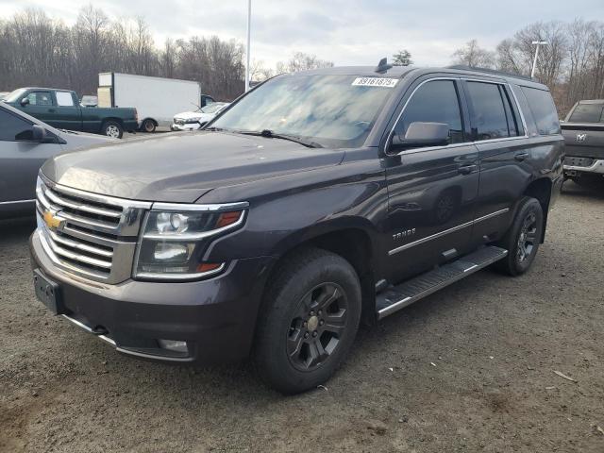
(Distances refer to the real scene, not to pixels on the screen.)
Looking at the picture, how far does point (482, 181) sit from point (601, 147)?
6.95m

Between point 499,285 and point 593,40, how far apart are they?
205ft

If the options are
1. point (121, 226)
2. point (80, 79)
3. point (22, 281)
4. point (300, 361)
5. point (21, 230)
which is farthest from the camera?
point (80, 79)

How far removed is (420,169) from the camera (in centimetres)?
340

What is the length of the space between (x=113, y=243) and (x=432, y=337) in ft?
8.20

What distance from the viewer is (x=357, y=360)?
335 cm

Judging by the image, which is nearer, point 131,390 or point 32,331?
point 131,390

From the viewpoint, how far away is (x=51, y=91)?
16078 mm

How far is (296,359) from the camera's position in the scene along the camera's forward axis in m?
2.80

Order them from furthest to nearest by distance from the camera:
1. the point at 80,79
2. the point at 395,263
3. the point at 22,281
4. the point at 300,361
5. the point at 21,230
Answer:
the point at 80,79 > the point at 21,230 > the point at 22,281 > the point at 395,263 > the point at 300,361

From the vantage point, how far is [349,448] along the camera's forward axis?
2.46m

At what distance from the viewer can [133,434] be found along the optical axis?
2.48 metres

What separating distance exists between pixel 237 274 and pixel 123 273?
0.55 m

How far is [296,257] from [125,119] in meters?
17.8

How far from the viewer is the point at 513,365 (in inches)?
133

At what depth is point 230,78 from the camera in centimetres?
6338

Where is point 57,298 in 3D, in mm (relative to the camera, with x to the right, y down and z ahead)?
(-1295, 382, 2572)

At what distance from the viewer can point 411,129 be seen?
3.16m

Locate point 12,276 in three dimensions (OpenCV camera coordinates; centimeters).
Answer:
(-267, 47, 450)

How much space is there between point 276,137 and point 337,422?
1903 mm

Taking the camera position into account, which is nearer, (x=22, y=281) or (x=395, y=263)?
(x=395, y=263)

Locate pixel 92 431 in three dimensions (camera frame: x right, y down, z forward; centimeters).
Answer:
(-107, 105, 249)
